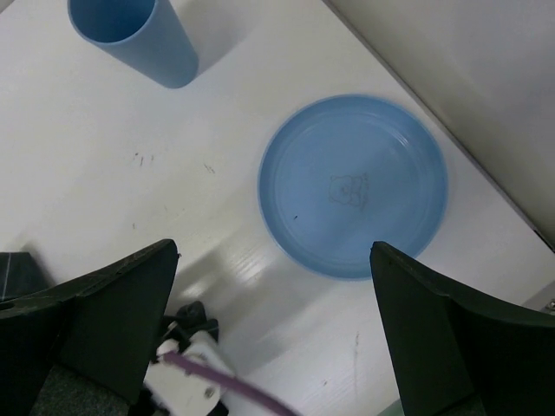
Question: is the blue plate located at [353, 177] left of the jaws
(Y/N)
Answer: N.

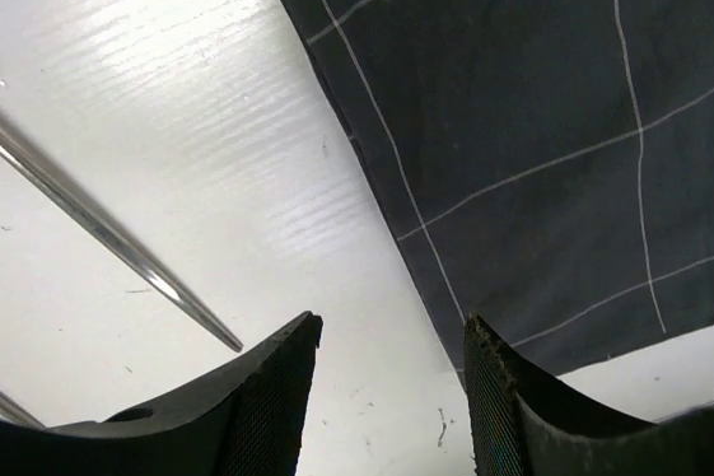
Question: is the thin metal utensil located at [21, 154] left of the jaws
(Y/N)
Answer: Y.

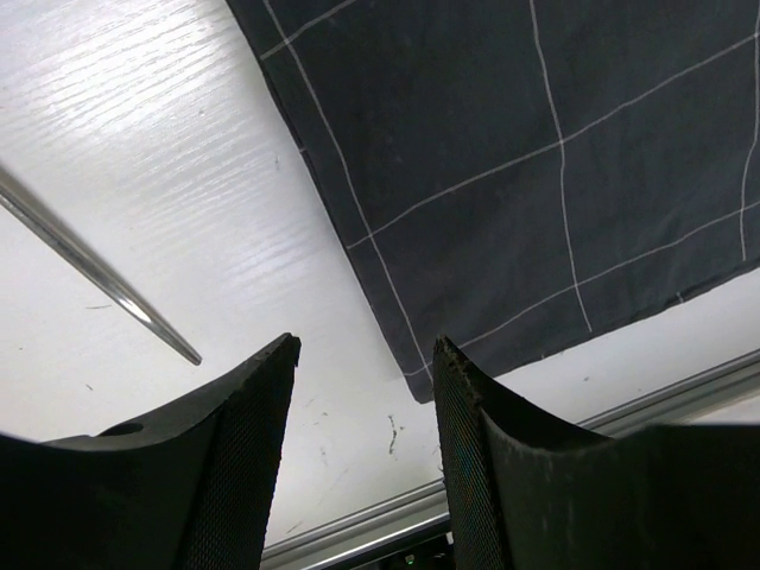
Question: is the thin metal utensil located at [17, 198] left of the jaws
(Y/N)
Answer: Y.

